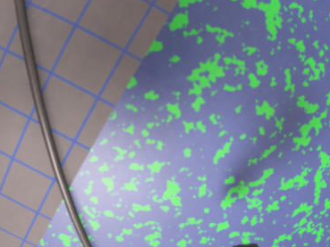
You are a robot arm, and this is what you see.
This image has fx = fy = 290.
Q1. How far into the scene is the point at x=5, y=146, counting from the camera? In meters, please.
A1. 0.106 m

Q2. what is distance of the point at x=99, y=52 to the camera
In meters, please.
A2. 0.102 m

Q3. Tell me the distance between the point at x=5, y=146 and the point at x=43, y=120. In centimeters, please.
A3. 2.3 cm

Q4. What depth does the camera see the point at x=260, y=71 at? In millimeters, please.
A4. 112 mm

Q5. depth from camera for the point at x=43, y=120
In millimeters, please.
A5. 102 mm

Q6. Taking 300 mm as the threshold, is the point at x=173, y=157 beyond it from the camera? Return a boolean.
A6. false

